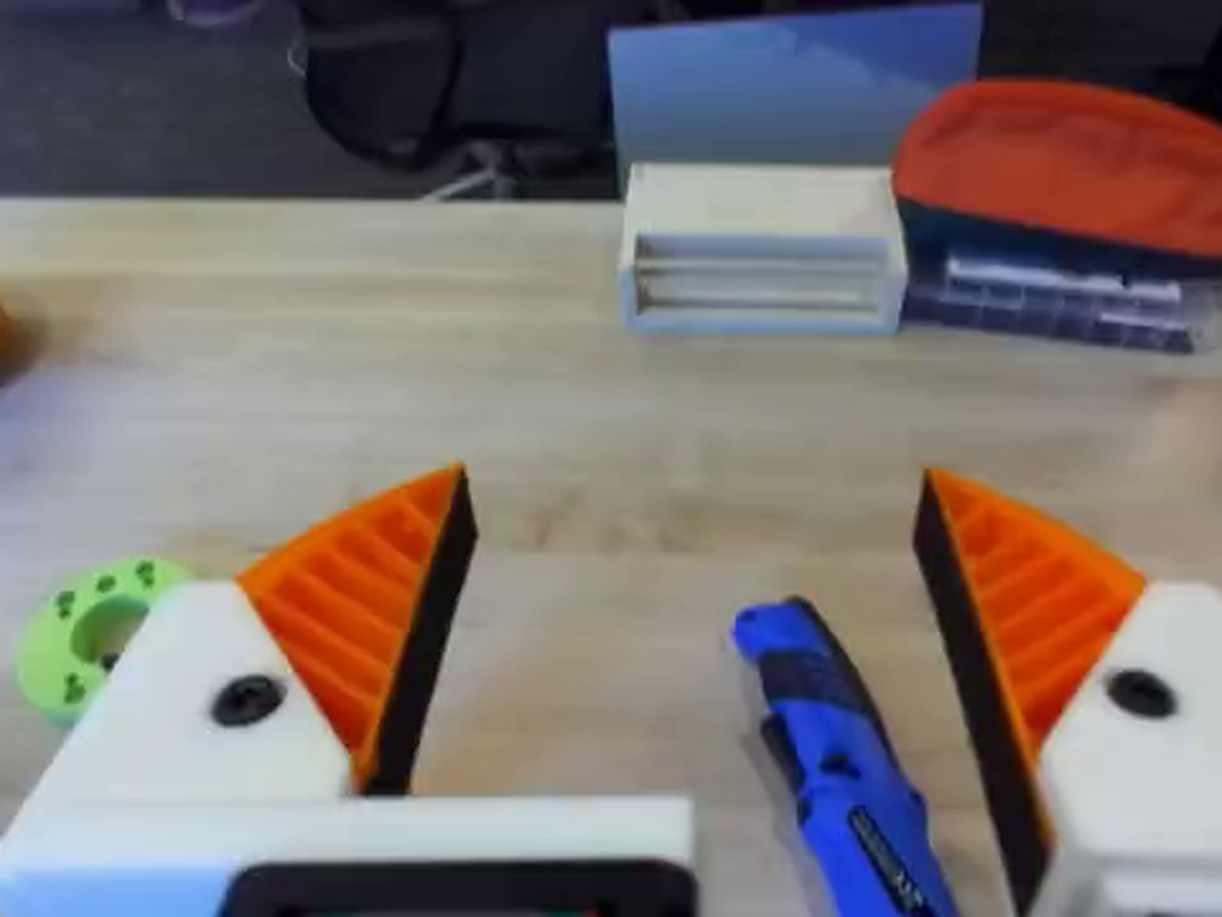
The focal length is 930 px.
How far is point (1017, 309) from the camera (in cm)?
60.6
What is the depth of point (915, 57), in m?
1.531
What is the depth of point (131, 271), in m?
0.669
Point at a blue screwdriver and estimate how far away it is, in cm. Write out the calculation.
Position in the image: (841, 775)
Opposite edges: (794, 789), (888, 744)
Span in pixels = sqrt((888 - 794)^2 + (789 - 744)^2) = 104 px
Actual span: about 4.6 cm
Depth = focal length * actual span / span in pixels = 930 * 4.6 / 104 = 41.1 cm
